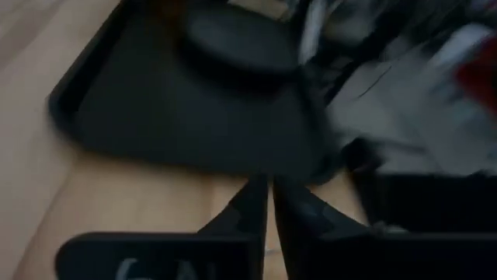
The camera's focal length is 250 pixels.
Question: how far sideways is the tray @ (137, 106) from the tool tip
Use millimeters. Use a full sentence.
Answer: With respect to the gripper tips, the lateral displacement of the tray @ (137, 106) is 154 mm left.

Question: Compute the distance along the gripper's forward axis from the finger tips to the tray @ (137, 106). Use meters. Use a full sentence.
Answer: The fingertips would draw level with the tray @ (137, 106) after a forward move of 0.215 m.

